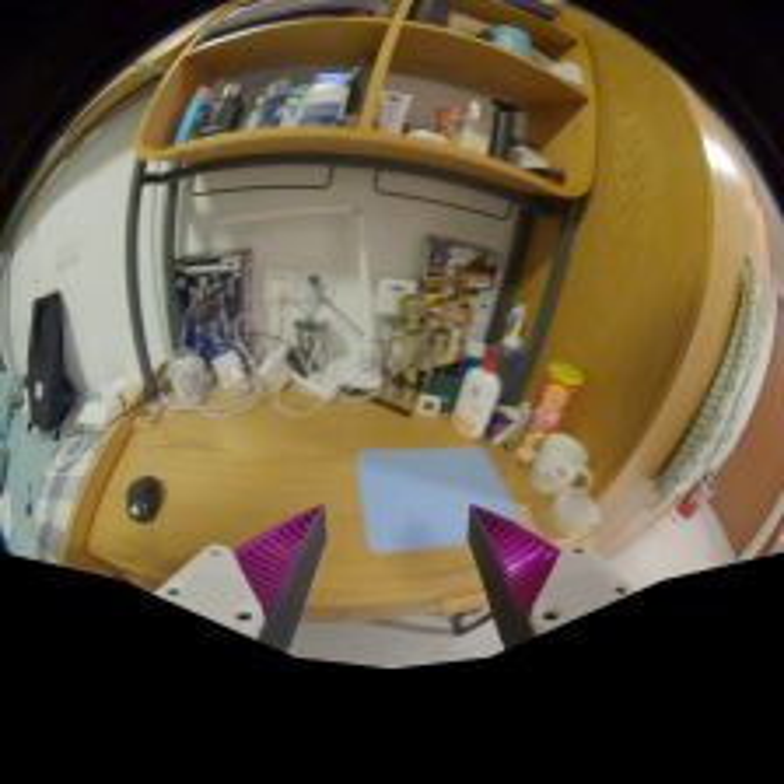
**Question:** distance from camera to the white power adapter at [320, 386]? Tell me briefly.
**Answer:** Maybe 26 inches.

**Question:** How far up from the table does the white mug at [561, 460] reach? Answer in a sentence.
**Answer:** It's 4 inches tall.

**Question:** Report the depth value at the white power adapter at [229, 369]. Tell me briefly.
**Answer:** Looks like 25 inches.

